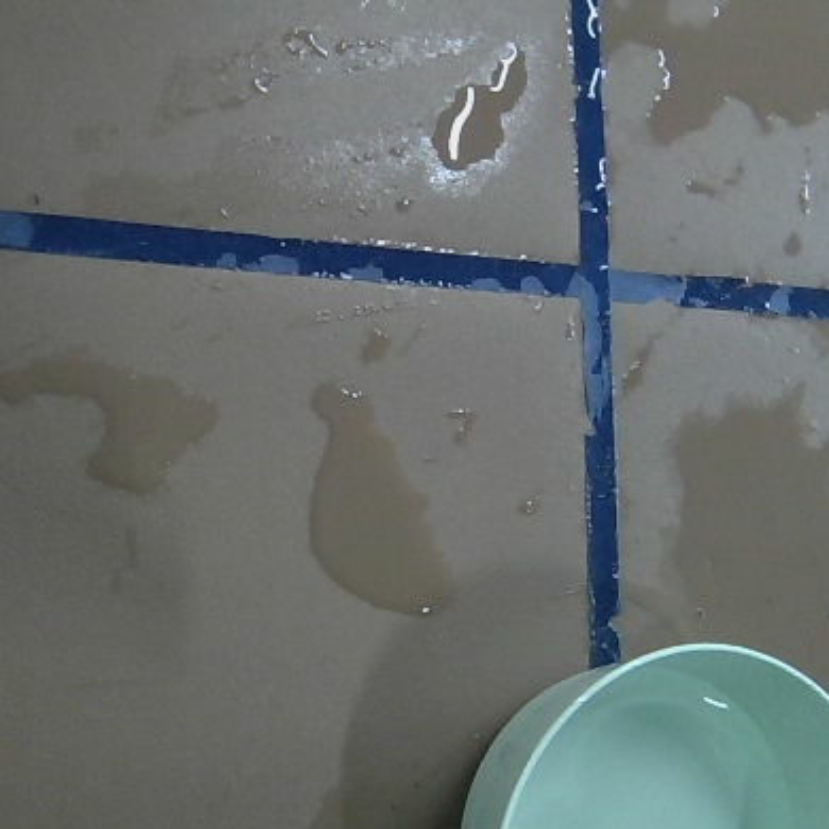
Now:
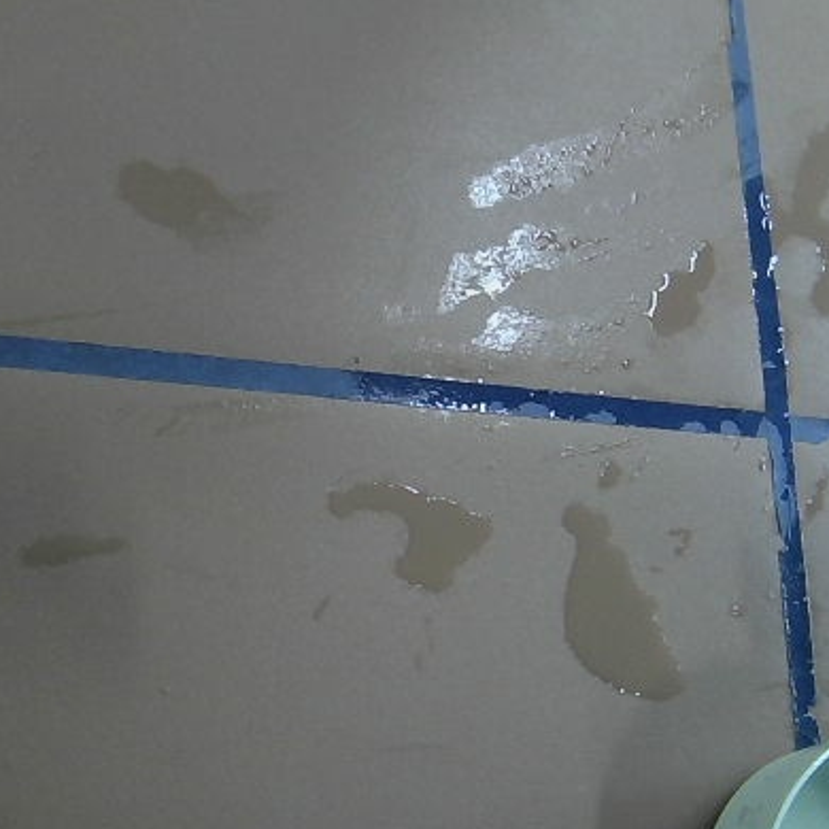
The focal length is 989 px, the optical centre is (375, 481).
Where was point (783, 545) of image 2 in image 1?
[590, 428]
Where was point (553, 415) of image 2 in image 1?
[304, 270]
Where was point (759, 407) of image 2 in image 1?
[572, 259]
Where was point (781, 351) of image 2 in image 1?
[602, 189]
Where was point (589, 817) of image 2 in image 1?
[332, 754]
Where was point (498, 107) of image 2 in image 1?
out of view
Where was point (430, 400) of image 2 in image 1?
[138, 252]
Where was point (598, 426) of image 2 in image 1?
[363, 284]
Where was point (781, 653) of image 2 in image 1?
[580, 556]
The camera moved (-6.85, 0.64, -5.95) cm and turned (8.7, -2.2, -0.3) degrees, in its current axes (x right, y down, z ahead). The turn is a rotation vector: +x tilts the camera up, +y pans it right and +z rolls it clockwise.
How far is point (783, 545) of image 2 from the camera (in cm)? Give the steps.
In image 1: (590, 428)
Lens distortion: small
Without the rotation = (590, 428) rotated by (-8.7, 2.2, 0.3) degrees = (631, 580)
Disparity in x = 631 - 783 = -152 px
Pixels from centre = 631 - 375 = 256 px
Depth = (focal length * move right - pixels from centre * move ahead) / disparity = (989 * (-6.85) - 256 * (-5.95)) / (-152) = (-6774.65 - (-1523.2)) / (-152) = -5251.45 / (-152) = 34.5 cm
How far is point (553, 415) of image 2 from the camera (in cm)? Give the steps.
In image 1: (304, 270)
Lens distortion: small
Without the rotation = (304, 270) rotated by (-8.7, 2.2, 0.3) degrees = (344, 423)
Disparity in x = 344 - 553 = -209 px
Pixels from centre = 344 - 375 = -31 px
Depth = (focal length * move right - pixels from centre * move ahead) / disparity = (989 * (-6.85) - (-31) * (-5.95)) / (-209) = (-6774.65 - 184.45) / (-209) = -6959.1 / (-209) = 33.3 cm
